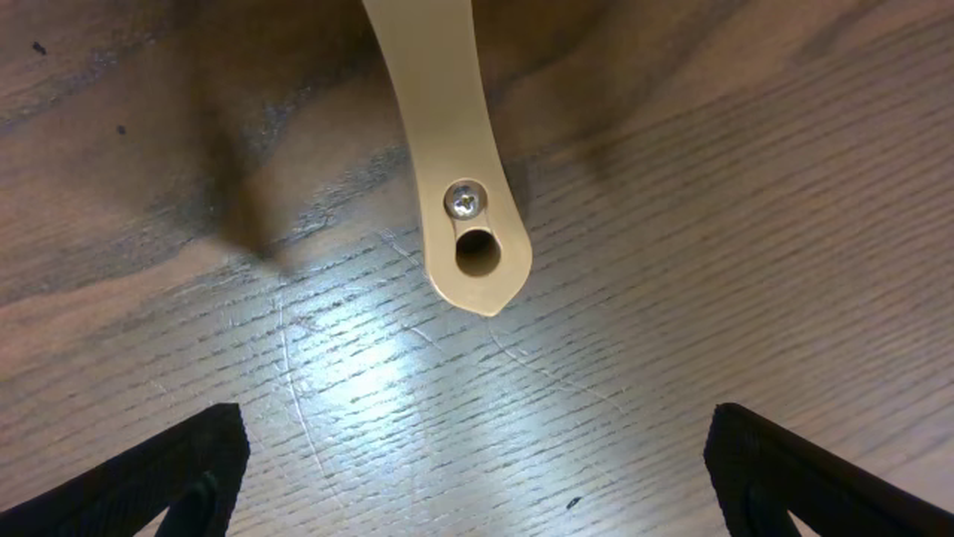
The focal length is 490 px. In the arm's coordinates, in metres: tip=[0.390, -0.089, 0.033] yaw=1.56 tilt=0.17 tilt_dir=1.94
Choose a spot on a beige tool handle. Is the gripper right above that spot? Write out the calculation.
Beige tool handle: at (479, 254)
Where the gripper would land: (448, 335)
Offset right in the image ≈ 0.007 m
Offset up in the image ≈ 0.028 m
Image right, in the arm's axes = (cos(yaw), sin(yaw)) = (cos(1.56), sin(1.56)) = (0.011, 1.000)
Image up, in the arm's axes = (-sin(yaw), cos(yaw)) = (-1.000, 0.011)
Move = offset right × image right + offset up × image up = 0.007 × (0.011, 1.000) + 0.028 × (-1.000, 0.011) = (-0.028, 0.007) m
Goal = tip + move = (0.390, -0.089) + (-0.028, 0.007) = (0.362, -0.082) m
Distance to move = √((-0.028)² + 0.007²) = 0.029 m
Lined up (within 0.02 m)? 0.029 ≥ 0.02, so no
